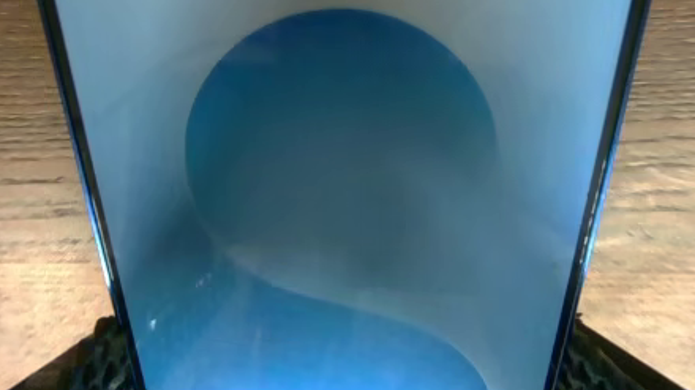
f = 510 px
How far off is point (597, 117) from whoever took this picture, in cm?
Close to 7.4 cm.
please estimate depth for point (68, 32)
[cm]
Roughly 6.9 cm.
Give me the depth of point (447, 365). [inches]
Its depth is about 3.7 in.
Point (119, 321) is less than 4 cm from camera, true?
No
